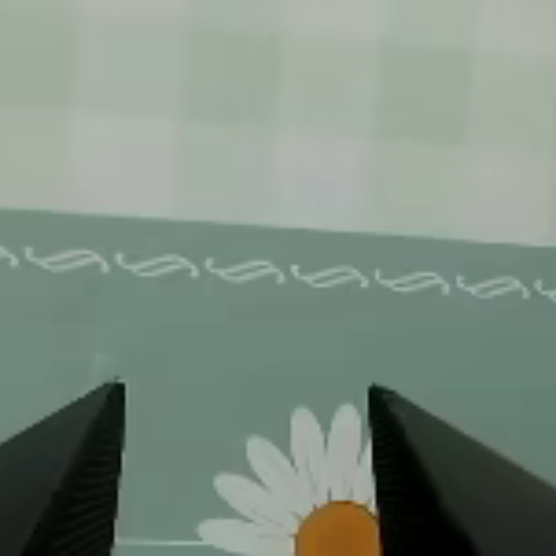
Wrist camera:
I'd like the distance from the camera to the point at 108,46. -> 332 mm
I need to know: is the point at 127,31 over 200 mm from the camera? Reply YES or NO. -> YES
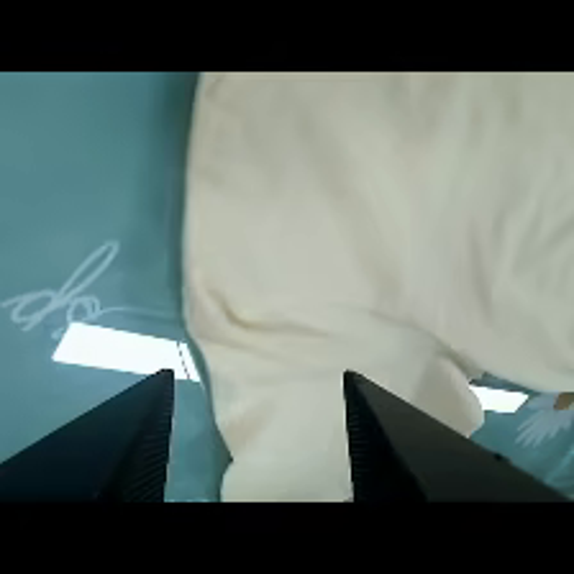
I'd like the distance from the camera to the point at 562,454. -> 587 mm
I need to know: is the point at 24,237 over 150 mm from the camera? Reply YES or NO. -> YES
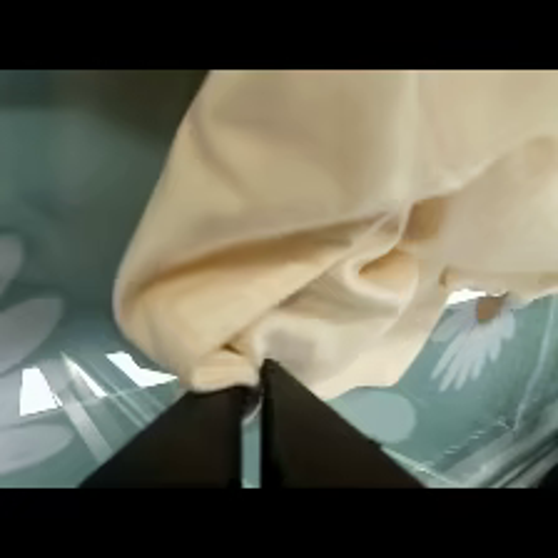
I'd like the distance from the camera to the point at 467,417. -> 382 mm
I need to know: is the point at 26,190 over 90 mm from the camera? Reply YES or NO. -> YES
